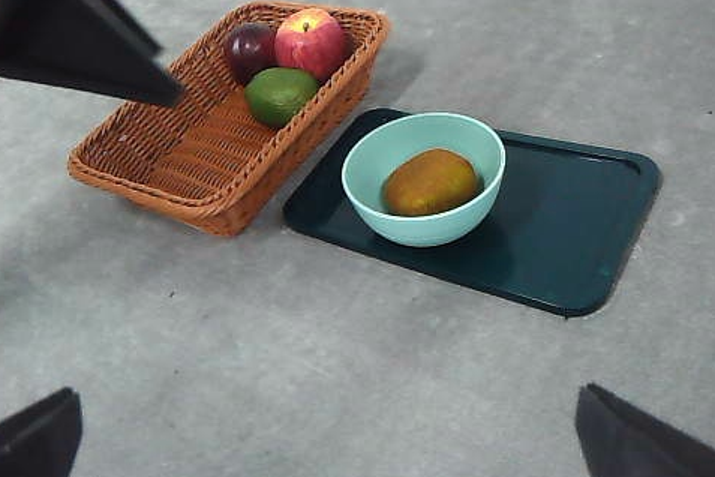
**Question:** Estimate the red fruit located at (312, 42)'s real width, not how big it looks in the image.
A. 21 mm
B. 68 mm
C. 37 mm
**Answer:** B

**Question:** Depth estimate for the yellowish fruit located at (432, 182), please.
A. 498 mm
B. 129 mm
C. 254 mm
**Answer:** A

**Question:** For the desk located at (332, 399) and the red fruit located at (312, 42), whose distance to the camera is larger?
A. the desk
B. the red fruit
**Answer:** B

**Question:** The plate located at (556, 225) and the basket located at (219, 135): which of them is farther from the lens?
A. the plate
B. the basket
**Answer:** B

